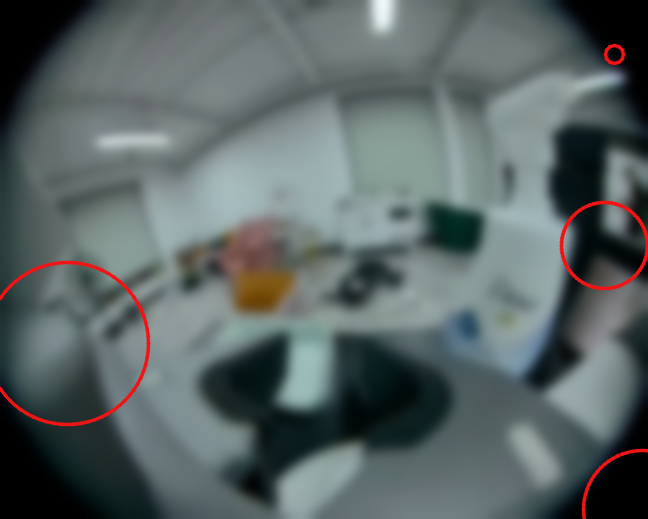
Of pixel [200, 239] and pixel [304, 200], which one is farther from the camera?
pixel [200, 239]
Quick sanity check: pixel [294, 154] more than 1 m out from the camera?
yes
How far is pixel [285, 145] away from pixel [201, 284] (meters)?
2.91 m
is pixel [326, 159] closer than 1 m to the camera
no
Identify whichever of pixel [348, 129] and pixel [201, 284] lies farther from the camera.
pixel [201, 284]
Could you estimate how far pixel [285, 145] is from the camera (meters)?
2.14 m
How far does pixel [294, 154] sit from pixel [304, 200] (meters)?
0.78 m
